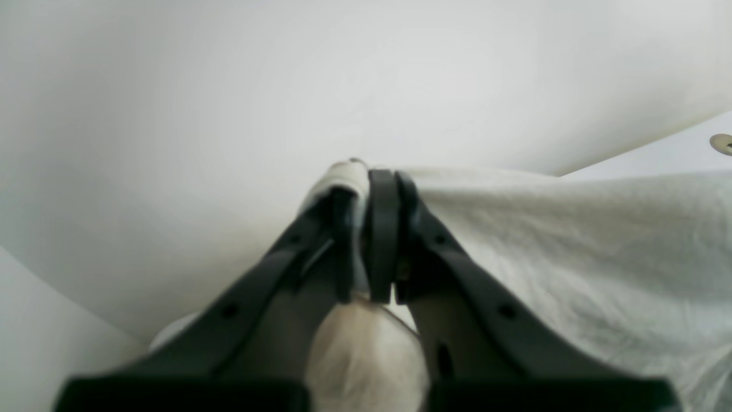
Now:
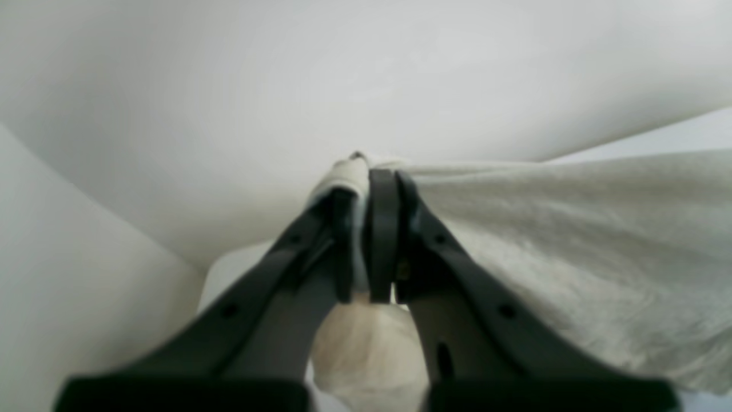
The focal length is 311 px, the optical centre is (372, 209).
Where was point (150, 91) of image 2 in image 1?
[83, 157]
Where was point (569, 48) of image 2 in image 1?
[498, 103]
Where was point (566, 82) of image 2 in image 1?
[500, 132]
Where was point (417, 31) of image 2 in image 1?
[356, 92]
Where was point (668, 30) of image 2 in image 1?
[581, 85]
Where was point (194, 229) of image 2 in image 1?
[135, 297]
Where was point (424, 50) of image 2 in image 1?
[365, 109]
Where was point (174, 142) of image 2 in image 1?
[111, 207]
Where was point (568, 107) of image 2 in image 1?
[505, 154]
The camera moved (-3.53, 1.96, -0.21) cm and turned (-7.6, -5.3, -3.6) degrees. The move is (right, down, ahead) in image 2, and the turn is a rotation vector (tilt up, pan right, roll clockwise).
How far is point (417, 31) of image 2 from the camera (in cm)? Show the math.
Match in image 1: (356, 92)
Lens distortion: small
Corrected for the turn = (356, 92) rotated by (7.6, 5.3, 3.6) degrees = (394, 42)
Parallax in x = 394 - 417 = -23 px
Pixels from centre = 394 - 372 = 22 px
Depth = (focal length * move right - pixels from centre * move ahead) / parallax = (311 * (-3.53) - 22 * (-0.21)) / (-23) = (-1097.83 - (-4.62)) / (-23) = -1093.21 / (-23) = 47.5 cm
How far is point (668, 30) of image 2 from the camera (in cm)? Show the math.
Match in image 1: (581, 85)
Lens distortion: too large to triangulate
Depth by eye ~ 49.5 cm
